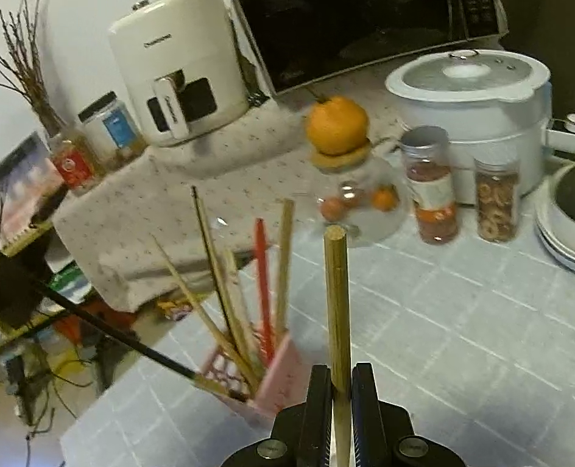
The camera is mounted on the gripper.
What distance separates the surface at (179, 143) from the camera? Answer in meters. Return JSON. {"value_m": 0.723}
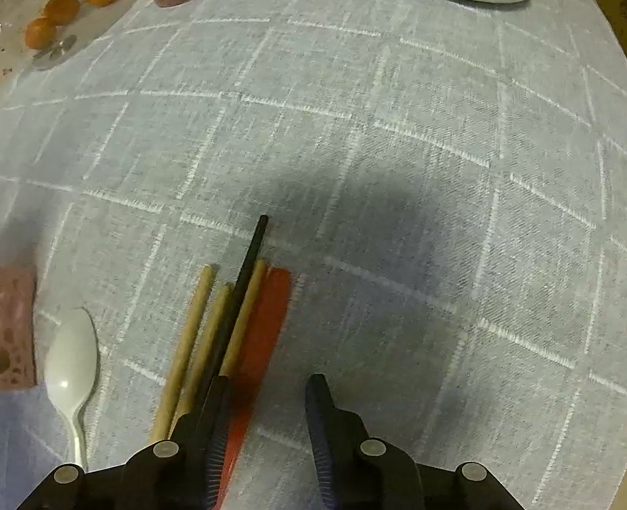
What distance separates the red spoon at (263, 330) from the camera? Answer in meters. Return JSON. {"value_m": 0.130}
